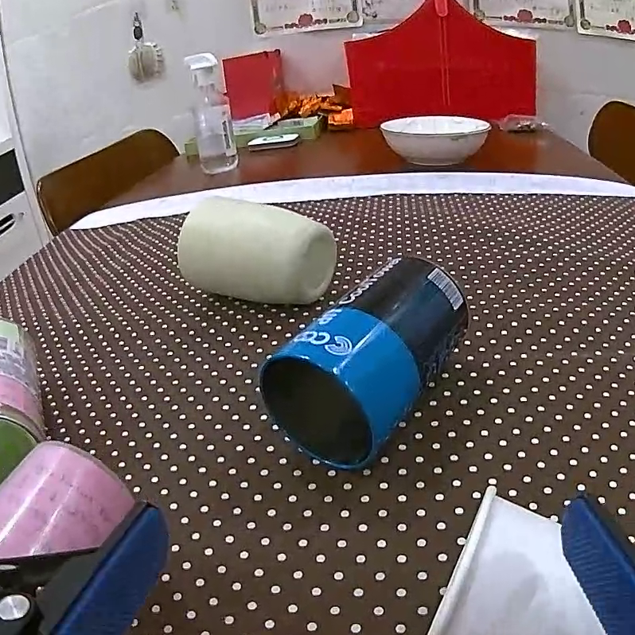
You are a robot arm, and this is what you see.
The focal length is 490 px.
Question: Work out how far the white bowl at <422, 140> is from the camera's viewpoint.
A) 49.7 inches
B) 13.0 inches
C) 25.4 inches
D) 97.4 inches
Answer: C

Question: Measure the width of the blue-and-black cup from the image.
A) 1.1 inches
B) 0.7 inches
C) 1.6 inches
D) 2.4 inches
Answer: D

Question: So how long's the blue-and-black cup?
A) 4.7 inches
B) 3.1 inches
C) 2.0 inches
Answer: A

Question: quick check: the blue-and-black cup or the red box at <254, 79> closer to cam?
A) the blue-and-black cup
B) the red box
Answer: A

